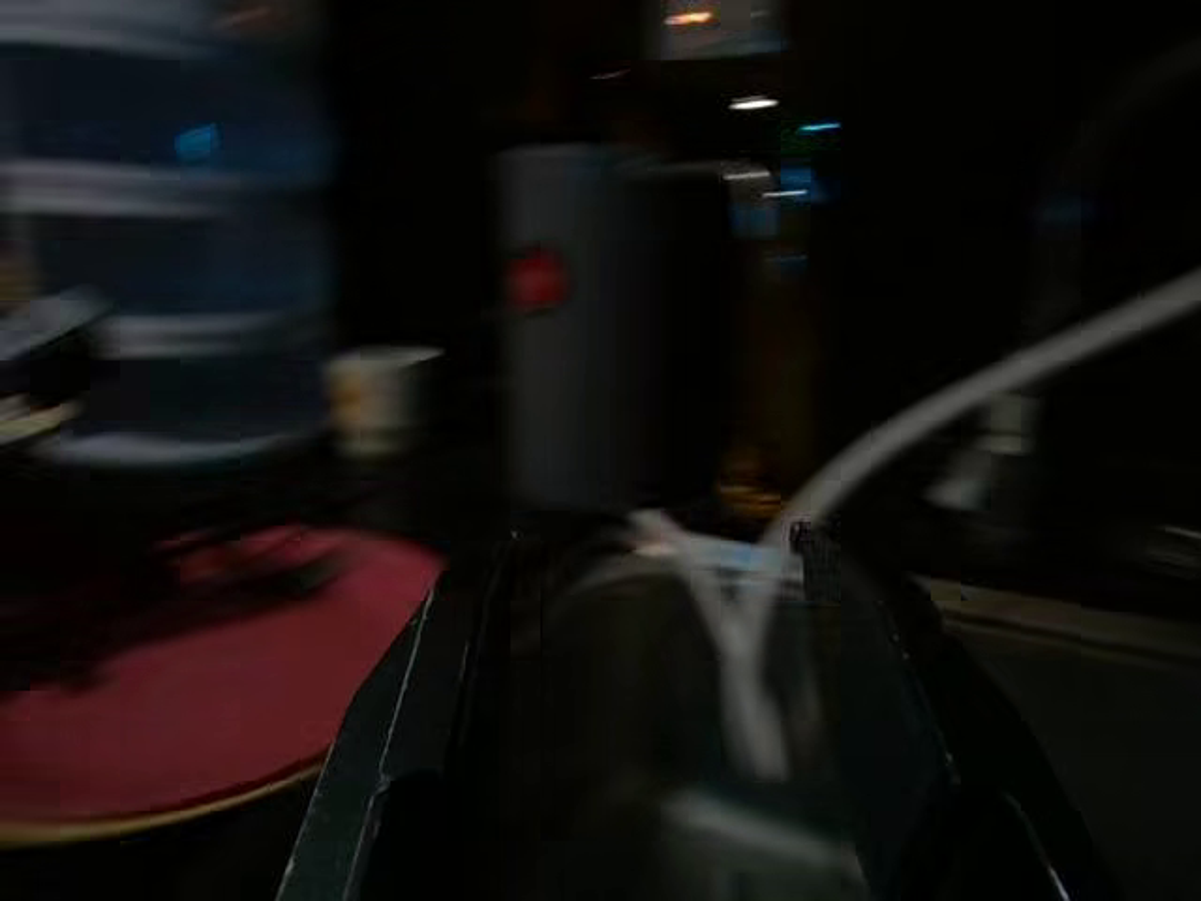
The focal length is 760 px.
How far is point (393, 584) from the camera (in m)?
0.392
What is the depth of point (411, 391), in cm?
64.0
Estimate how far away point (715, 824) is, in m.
0.527
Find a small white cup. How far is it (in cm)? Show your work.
Position in the image: (378, 385)
Edges: (331, 402), (428, 402)
Size in pixels = 428 - 331 = 97 px
True size ~ 8.2 cm
Depth = focal length * true size / size in pixels = 760 * 8.2 / 97 = 64.2 cm
